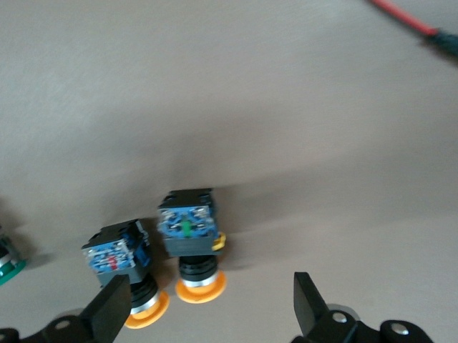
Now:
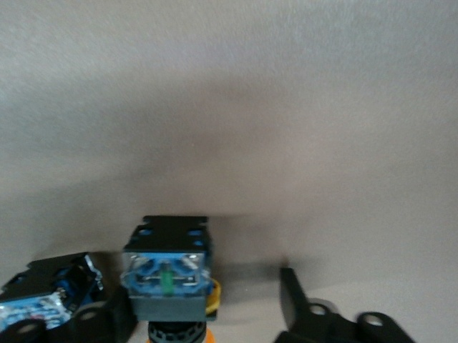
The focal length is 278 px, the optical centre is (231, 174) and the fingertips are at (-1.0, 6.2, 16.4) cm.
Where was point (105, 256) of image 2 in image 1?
[149, 222]
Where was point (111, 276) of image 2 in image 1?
[153, 234]
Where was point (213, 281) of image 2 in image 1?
[220, 232]
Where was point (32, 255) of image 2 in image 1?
[103, 222]
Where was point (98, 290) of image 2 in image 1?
[145, 245]
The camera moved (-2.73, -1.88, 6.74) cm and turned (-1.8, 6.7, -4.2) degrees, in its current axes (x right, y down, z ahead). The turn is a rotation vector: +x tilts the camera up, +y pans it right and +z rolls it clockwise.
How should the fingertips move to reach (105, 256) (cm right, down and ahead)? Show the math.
Same point in image 1: (149, 222)
Lens distortion: small
Corrected for the turn = (149, 222) rotated by (1.8, -6.7, 4.2) degrees = (110, 207)
Disparity in y = 207 - 256 = -49 px
Pixels from centre = 207 - 174 = 33 px
Depth = (focal length * move down - pixels from centre * move ahead) / disparity = (278 * (-1.88) - 33 * 6.74) / (-49) = (-522.64 - 222.42) / (-49) = -745.06 / (-49) = 15.2 cm
Right of the camera = (x - centre x) * depth / focal length = (105 - 231) * 15.2 / 278 = -6.9 cm
Down from the camera = (y - centre y) * depth / focal length = (256 - 174) * 15.2 / 278 = 4.5 cm
From the fingertips = (right, down, depth) - fingertips = (-6.9, 4.5, 15.2) - (-1.0, 6.2, 16.4) = (-5.9, -1.7, -1.2) cm
Would closing now pinch that exact spot? no
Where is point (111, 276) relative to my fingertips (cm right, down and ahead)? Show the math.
Same point in image 1: (153, 234)
Lens distortion: small
Corrected for the turn = (153, 234) rotated by (1.8, -6.7, 4.2) degrees = (113, 220)
Disparity in y = 220 - 276 = -56 px
Pixels from centre = 220 - 174 = 46 px
Depth = (focal length * move down - pixels from centre * move ahead) / disparity = (278 * (-1.88) - 46 * 6.74) / (-56) = (-522.64 - 310.04) / (-56) = -832.68 / (-56) = 14.9 cm
Right of the camera = (x - centre x) * depth / focal length = (111 - 231) * 14.9 / 278 = -6.4 cm
Down from the camera = (y - centre y) * depth / focal length = (276 - 174) * 14.9 / 278 = 5.5 cm
From the fingertips = (right, down, depth) - fingertips = (-6.4, 5.5, 14.9) - (-1.0, 6.2, 16.4) = (-5.4, -0.7, -1.5) cm
Would closing now pinch that exact spot? no
